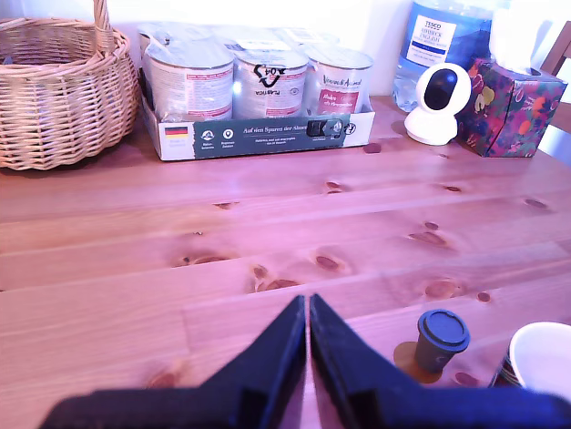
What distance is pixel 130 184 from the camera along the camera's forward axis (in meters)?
0.472

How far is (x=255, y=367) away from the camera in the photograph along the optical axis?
0.087m

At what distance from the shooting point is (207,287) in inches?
14.25

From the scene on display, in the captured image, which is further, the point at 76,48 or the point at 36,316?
the point at 76,48

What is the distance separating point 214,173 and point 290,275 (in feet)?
0.626

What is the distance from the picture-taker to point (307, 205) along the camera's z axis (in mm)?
482

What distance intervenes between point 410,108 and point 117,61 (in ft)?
1.651

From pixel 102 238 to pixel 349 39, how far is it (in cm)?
55.0

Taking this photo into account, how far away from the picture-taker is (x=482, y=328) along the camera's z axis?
36.1cm

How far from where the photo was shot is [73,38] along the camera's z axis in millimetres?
535

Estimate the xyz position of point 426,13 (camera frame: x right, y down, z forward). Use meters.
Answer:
(0.228, -0.326, 0.671)

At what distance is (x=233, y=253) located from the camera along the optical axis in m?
0.400

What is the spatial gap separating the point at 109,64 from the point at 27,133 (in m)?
0.109

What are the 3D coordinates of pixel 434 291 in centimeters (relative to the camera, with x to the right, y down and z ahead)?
(14.1, 7.3, 39.1)

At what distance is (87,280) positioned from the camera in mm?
352

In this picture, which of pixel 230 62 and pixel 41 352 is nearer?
pixel 41 352

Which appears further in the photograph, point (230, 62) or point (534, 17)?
point (534, 17)
